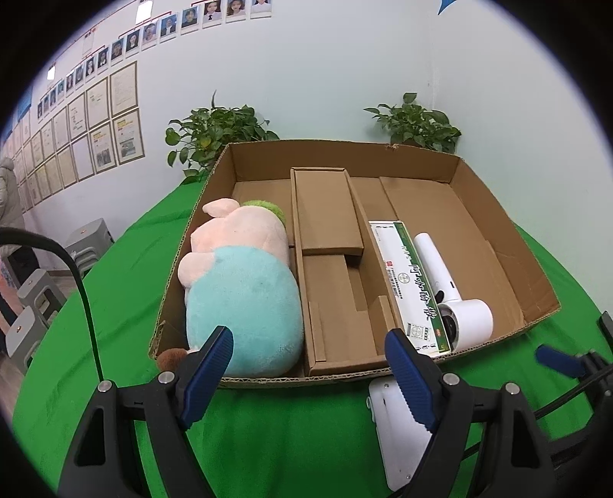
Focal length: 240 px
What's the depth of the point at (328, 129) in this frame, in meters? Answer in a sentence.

Looking through the camera, the point at (328, 129) is about 1.056 meters away.

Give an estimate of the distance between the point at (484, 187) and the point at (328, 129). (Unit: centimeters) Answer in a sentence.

The direct distance between the point at (484, 187) and the point at (328, 129) works out to 95.5 centimeters.

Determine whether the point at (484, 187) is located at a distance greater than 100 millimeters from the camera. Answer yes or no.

Yes

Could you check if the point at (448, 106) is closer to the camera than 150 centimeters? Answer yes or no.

Yes

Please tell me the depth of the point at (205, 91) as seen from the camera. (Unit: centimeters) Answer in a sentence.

Measured from the camera, the point at (205, 91) is 89.9 centimeters away.

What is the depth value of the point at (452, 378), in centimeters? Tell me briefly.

The depth of the point at (452, 378) is 6.7 centimeters.

